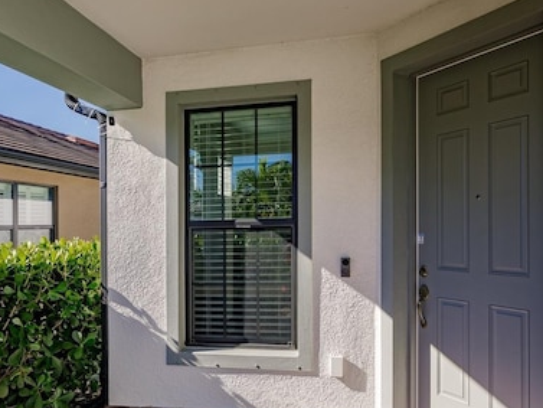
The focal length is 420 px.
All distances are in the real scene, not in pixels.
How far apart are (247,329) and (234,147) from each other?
1505 mm

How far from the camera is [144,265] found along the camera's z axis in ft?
11.3

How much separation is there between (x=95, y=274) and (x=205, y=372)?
135cm

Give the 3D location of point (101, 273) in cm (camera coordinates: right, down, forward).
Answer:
(-144, 60, 353)

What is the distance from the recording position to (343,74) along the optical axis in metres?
3.24

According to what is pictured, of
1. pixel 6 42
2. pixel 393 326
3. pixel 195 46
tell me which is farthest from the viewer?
pixel 195 46

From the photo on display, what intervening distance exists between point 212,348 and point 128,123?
199 centimetres

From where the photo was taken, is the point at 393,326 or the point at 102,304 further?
the point at 102,304

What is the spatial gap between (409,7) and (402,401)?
2663mm

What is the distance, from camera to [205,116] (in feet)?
11.8

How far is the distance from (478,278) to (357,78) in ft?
5.49

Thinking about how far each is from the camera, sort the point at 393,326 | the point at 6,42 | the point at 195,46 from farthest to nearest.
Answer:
the point at 195,46 → the point at 393,326 → the point at 6,42

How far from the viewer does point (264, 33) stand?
10.5 ft

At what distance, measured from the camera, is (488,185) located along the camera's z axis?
254 centimetres

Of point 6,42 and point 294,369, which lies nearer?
point 6,42

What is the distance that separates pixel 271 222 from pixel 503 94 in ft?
5.92

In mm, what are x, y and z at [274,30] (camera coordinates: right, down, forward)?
(25, -1228, 3140)

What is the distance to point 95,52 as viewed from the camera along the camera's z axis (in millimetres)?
3004

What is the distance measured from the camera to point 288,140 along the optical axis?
343 centimetres

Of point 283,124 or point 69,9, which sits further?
point 283,124

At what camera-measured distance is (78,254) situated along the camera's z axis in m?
3.63

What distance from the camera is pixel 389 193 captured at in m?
2.94

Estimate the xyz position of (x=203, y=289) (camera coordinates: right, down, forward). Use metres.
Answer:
(-0.57, 0.72, 3.46)
